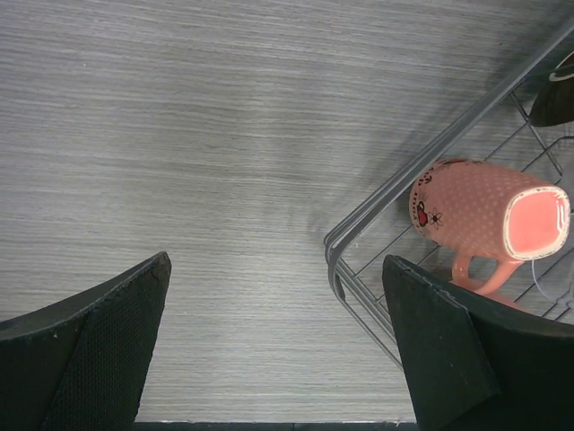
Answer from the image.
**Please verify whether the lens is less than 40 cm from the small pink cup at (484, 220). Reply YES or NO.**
YES

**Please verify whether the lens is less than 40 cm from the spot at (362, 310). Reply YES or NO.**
YES

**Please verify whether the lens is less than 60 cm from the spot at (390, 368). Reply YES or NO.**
YES

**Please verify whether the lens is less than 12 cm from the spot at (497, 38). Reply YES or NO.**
NO

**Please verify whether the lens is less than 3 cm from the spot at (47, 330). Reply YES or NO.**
NO

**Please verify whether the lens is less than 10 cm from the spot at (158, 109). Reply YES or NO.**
NO

